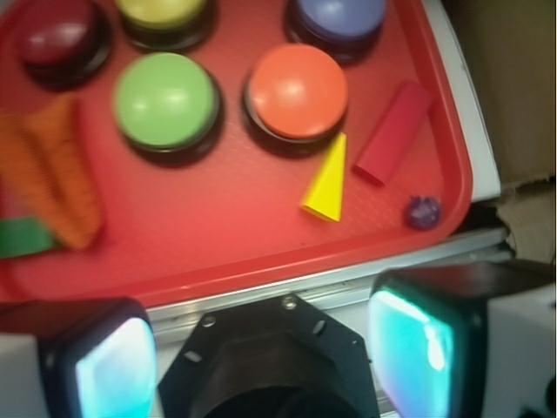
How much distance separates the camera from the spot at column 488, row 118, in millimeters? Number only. 253
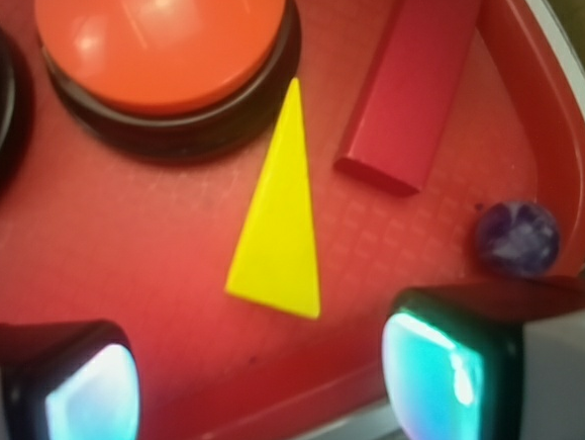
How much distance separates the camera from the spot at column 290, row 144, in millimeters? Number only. 89
